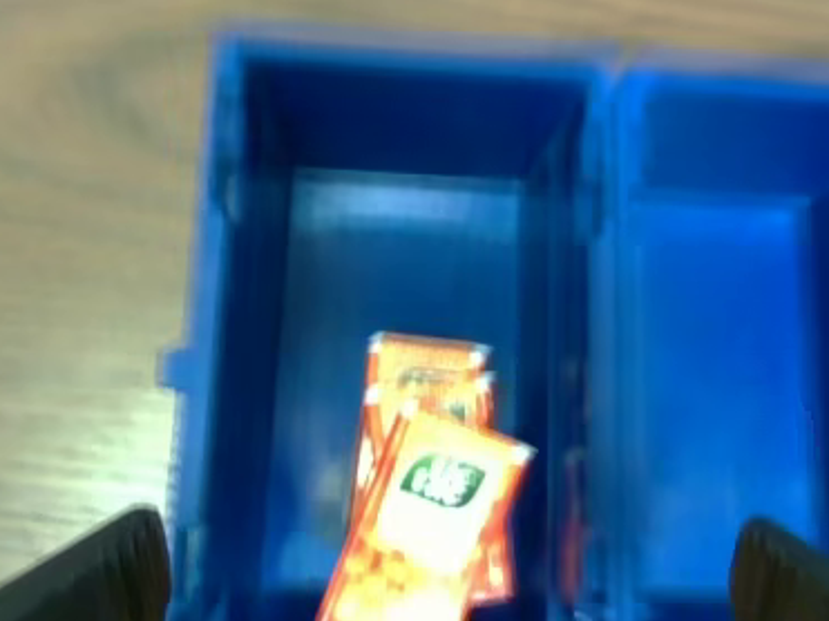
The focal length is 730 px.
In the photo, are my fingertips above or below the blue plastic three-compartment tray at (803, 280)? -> below
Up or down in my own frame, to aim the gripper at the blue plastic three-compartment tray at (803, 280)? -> down
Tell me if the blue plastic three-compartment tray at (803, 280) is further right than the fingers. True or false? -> true
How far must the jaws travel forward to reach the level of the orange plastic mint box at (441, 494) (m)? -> 0.071 m
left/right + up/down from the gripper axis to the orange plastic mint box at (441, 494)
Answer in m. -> left 0.003 m, down 0.054 m
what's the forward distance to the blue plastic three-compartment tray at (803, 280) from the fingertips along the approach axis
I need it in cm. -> 16.2 cm
